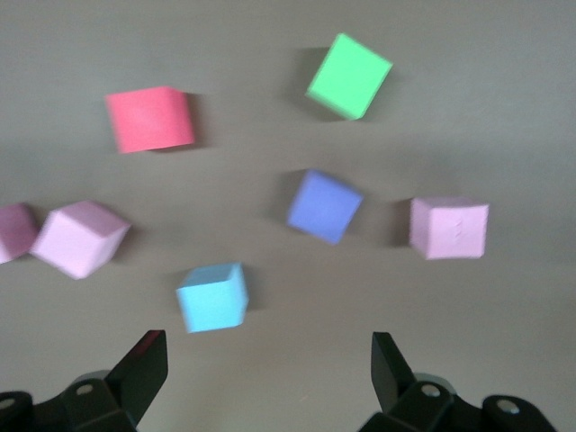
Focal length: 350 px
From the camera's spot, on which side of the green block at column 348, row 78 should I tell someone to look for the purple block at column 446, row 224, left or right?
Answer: right
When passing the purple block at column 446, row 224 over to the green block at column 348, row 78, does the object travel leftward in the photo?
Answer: yes
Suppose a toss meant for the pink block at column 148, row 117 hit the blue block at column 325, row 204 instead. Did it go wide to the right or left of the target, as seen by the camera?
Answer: right
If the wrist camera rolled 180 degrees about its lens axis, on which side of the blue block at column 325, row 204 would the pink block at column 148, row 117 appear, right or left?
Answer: right
